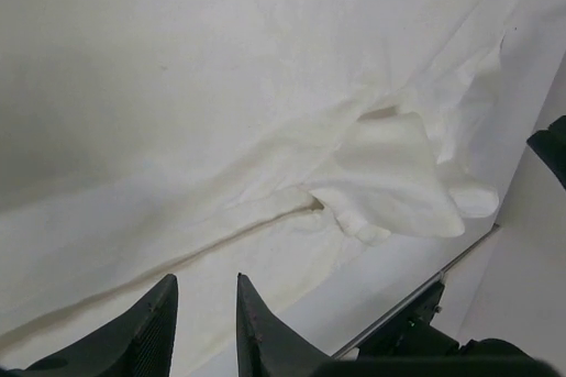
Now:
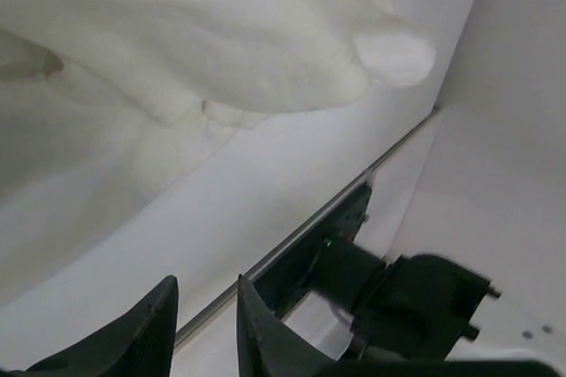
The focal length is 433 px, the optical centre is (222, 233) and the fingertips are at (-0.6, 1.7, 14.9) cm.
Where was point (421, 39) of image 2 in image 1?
[490, 191]
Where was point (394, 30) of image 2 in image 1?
[473, 185]
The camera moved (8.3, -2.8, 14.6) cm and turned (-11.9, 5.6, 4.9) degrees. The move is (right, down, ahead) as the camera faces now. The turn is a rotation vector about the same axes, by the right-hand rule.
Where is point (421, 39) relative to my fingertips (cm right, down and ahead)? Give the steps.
Same point in image 1: (490, 191)
Lens distortion: small
Corrected for the turn = (490, 191) rotated by (11.9, -5.6, -4.9) degrees = (437, 81)
Parallax in y = 81 - 39 = 42 px
Pixels from centre = 81 - 233 = -152 px
Depth = (focal length × move down - pixels from centre × move ahead) / parallax = (433 × (-2.8) - (-152) × 14.6) / 42 = (-1212.4 - (-2219.2)) / 42 = 1006.8 / 42 = 24.0 cm
Right of the camera ≈ 11.2 cm
Down from the camera ≈ -10.9 cm
Offset = (right, down, depth) - fingertips = (11.2, -10.9, 24.0) - (-0.6, 1.7, 14.9) = (11.8, -12.6, 9.1) cm
Between the fingers? no
